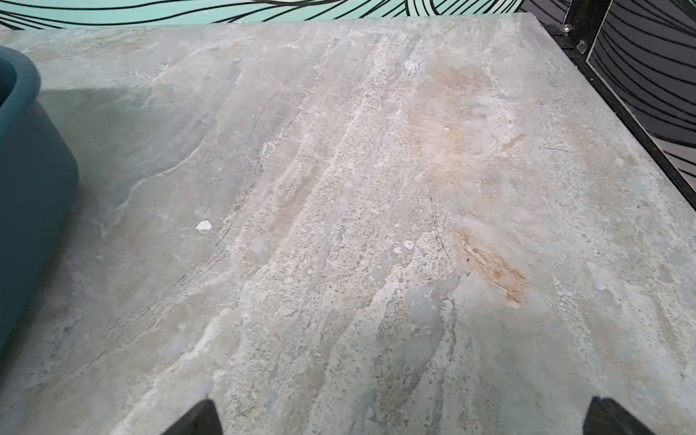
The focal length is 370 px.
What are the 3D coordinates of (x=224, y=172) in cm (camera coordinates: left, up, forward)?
(8.1, 2.9, 26.2)

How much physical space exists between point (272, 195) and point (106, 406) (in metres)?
0.13

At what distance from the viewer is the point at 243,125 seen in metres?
0.29

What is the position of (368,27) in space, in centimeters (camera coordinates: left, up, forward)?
(-2.4, 18.7, 38.2)

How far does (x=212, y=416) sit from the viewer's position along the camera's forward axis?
3.70 inches

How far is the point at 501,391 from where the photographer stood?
0.16m

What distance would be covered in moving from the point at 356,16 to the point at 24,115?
12.48 inches

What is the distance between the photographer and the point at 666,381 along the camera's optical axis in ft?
0.52

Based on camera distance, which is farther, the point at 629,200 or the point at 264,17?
the point at 264,17

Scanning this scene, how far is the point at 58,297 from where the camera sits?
21.3 centimetres

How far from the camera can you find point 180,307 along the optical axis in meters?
0.20

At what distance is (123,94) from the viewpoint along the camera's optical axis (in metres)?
0.33

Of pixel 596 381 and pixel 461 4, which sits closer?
pixel 596 381

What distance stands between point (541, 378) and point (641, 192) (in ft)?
0.50

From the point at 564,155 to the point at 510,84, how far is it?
0.297 ft

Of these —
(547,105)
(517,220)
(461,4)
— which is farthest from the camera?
(461,4)

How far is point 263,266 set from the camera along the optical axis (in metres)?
0.21

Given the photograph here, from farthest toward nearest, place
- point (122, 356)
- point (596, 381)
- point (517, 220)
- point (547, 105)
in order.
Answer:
point (547, 105) → point (517, 220) → point (122, 356) → point (596, 381)

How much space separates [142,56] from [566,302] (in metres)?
0.39

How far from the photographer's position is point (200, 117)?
0.988 feet

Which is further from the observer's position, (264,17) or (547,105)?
(264,17)

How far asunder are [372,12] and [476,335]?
14.02 inches

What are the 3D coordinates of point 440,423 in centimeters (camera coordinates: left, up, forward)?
(-4.1, -8.4, 15.9)
